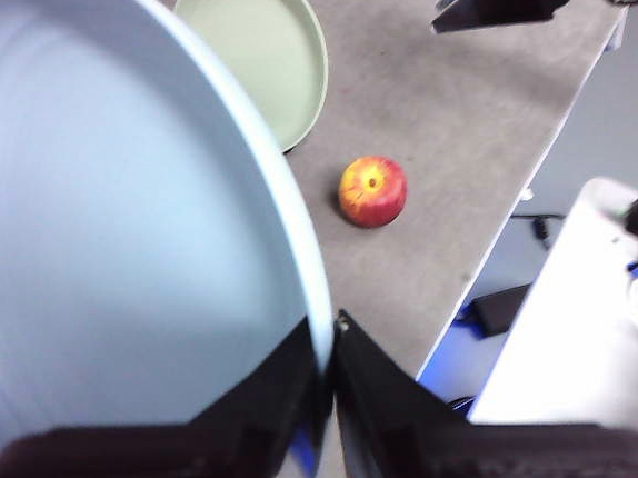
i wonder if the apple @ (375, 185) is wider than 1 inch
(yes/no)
Yes

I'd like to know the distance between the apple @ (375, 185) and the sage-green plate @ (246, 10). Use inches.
About 8.9 inches, straight-line.

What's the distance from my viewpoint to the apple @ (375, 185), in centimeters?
I'd say 50.3 centimeters.

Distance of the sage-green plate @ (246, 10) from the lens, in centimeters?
I'd say 52.6 centimeters.

